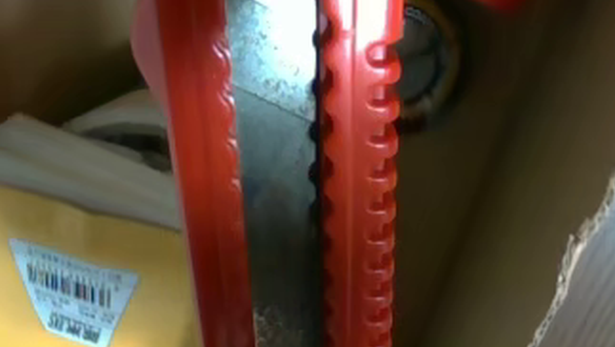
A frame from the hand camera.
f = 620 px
Question: What is the Euclidean distance between the spot at (x=254, y=283) and the spot at (x=155, y=218), in centimetres? A rough figure will do. Answer in a sentence.
Answer: Between the spot at (x=254, y=283) and the spot at (x=155, y=218), the distance is 6 centimetres.

Question: If I'm looking through this camera, how far away is the spot at (x=303, y=328), in centimetres? A rough figure will do. Answer in a sentence.
Answer: From the viewpoint of this photo, the spot at (x=303, y=328) is 8 centimetres away.

Question: Which one is less deep in the scene, the spot at (x=12, y=164) or the spot at (x=242, y=254)? Answer in a sentence.
Answer: When the spot at (x=12, y=164) and the spot at (x=242, y=254) are compared by distance to the camera, the closer is the spot at (x=242, y=254).

Question: Give me the range from the camera to the spot at (x=155, y=218). Give it in centimetres. A rough figure will do. Answer in a sentence.
Answer: Relative to the camera, the spot at (x=155, y=218) sits at a depth of 13 centimetres.

Question: Distance of the spot at (x=12, y=164) relative to the spot at (x=122, y=256), in centimetres? A rough figure will do. Answer in a sentence.
Answer: The straight-line distance between the spot at (x=122, y=256) and the spot at (x=12, y=164) is 3 centimetres.

